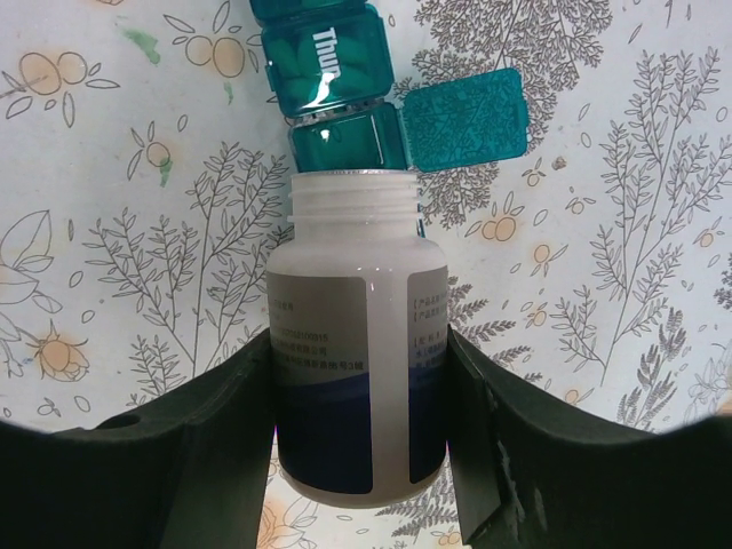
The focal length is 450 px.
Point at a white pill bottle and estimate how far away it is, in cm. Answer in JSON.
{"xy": [355, 252], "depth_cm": 10.7}
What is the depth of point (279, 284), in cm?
11.3
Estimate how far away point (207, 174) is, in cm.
16.7
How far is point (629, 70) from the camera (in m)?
0.192
